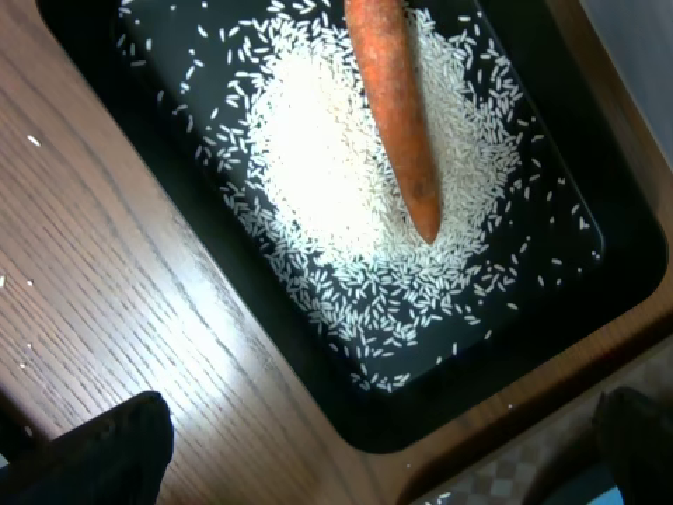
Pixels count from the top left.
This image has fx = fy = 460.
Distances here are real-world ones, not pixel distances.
pixel 376,112 / pixel 139,480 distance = 0.181 m.
depth separation pixel 139,480 to pixel 178,476 = 0.191 m.
spatial distance pixel 160,347 to pixel 269,157 = 0.123 m.
3D distance between pixel 433,191 and pixel 178,476 = 0.224 m.
measured depth of pixel 433,191 = 0.229 m.
